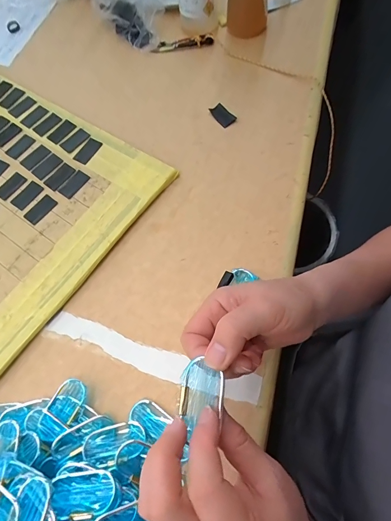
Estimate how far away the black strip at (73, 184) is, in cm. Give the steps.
Edge pixels: (84, 173), (63, 195)
Real size ≈ 4.2 cm
Size in the image = √((84 − 63)² + (195 − 173)²) = 30 px
Focal length ≈ 310 px
Distance = focal length × real size ÷ size in the image = 310 × 4.2 ÷ 30 = 43.4 cm
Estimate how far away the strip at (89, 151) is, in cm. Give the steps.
Edge pixels: (97, 140), (78, 162)
Real size ≈ 4.0 cm
Size in the image = √((97 − 78)² + (162 − 140)²) = 29 px
Distance = focal length × real size ÷ size in the image = 310 × 4.0 ÷ 29 = 42.8 cm
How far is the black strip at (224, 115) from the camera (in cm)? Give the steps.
Edge pixels: (210, 108), (229, 126)
Real size ≈ 3.8 cm
Size in the image = √((229 − 210)² + (126 − 108)²) = 26 px
Distance = focal length × real size ÷ size in the image = 310 × 3.8 ÷ 26 = 45.3 cm
